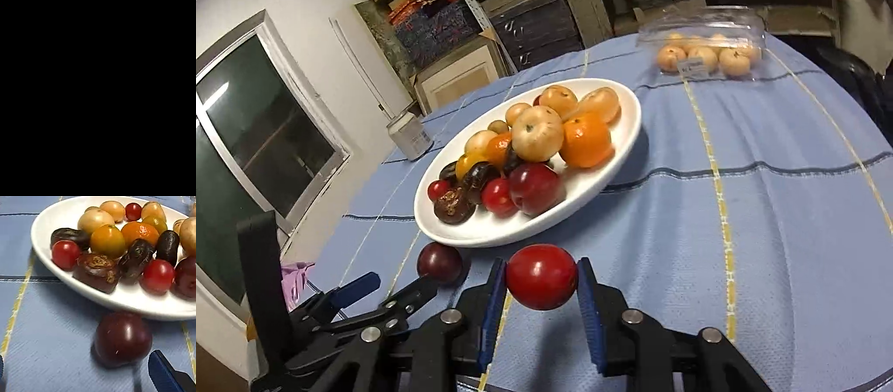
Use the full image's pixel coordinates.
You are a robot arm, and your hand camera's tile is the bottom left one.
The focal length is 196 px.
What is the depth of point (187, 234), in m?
0.164
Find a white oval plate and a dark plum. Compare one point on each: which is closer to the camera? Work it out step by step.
White oval plate: pixel (50, 225), depth ≈ 23.1 cm
Dark plum: pixel (123, 338), depth ≈ 12.0 cm
Depths: 12.0 < 23.1
Answer: dark plum
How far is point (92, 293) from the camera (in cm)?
13.8
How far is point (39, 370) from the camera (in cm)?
13.7
